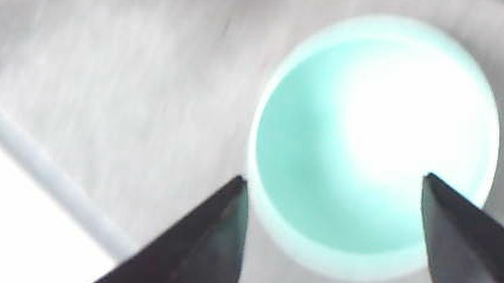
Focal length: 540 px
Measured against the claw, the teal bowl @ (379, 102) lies right.
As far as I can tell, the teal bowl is 0.315 meters from the camera.
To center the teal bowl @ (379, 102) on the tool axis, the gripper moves 0.027 meters to the right and 0.064 meters down.
